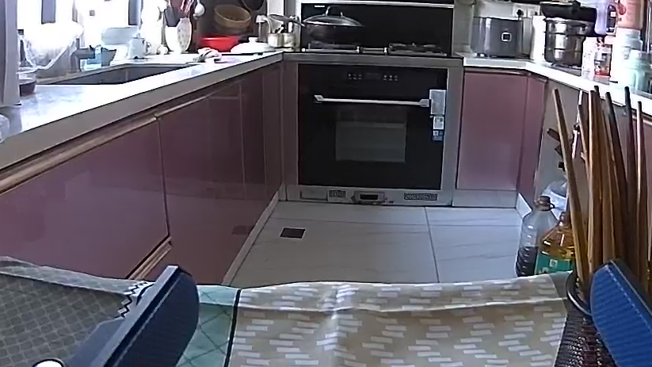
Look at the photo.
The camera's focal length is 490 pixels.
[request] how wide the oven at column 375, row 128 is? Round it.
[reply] Something like 0.82 m.
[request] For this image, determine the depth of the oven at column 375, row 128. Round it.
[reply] Somewhere near 2.44 m.
